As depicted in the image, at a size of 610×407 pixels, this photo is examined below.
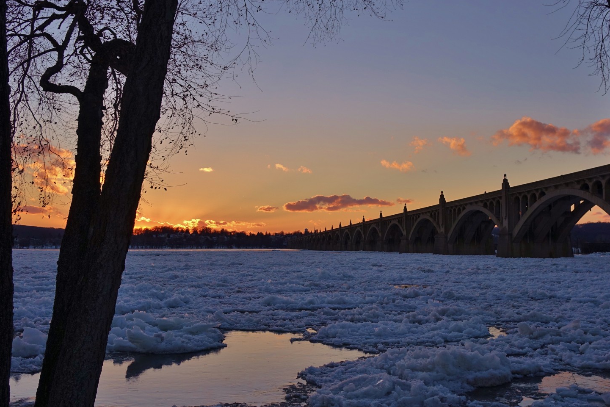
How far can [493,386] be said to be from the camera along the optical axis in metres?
6.44

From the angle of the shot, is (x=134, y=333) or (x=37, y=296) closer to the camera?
(x=134, y=333)

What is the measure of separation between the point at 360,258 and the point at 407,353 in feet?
164

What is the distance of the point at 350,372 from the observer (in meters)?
6.81

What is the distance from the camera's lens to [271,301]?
51.0 feet

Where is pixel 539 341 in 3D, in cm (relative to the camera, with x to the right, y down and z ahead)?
(406, 239, 894)

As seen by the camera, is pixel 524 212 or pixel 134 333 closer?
pixel 134 333

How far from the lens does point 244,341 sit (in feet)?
32.3

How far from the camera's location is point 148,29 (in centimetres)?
341

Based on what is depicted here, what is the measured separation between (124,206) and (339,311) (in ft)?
34.3

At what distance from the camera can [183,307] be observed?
1447 cm

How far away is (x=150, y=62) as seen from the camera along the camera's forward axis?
3396mm

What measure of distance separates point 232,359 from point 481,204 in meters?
57.1

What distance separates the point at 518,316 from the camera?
11.9 m

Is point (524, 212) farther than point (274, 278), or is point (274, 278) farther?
point (524, 212)

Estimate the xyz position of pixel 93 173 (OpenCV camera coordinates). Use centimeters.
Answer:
(-156, -22, 401)

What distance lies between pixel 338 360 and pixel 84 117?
17.2 ft

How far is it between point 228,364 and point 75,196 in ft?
15.0

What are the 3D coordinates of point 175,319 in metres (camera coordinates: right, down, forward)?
(-2.55, 2.31, 10.58)

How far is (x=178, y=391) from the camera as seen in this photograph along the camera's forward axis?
6.40 m

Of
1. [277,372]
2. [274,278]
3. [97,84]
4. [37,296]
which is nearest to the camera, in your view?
[97,84]

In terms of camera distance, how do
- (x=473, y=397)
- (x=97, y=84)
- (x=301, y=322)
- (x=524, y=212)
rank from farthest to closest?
(x=524, y=212) → (x=301, y=322) → (x=473, y=397) → (x=97, y=84)

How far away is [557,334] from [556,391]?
379cm
